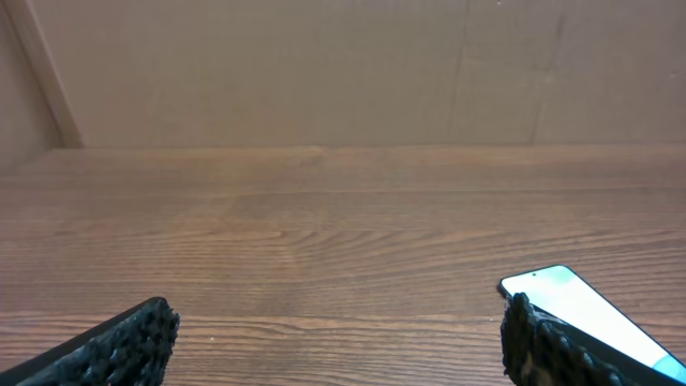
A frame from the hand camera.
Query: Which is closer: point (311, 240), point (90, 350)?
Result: point (90, 350)
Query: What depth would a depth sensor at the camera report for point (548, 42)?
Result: about 532 mm
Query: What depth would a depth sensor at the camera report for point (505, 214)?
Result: about 422 mm
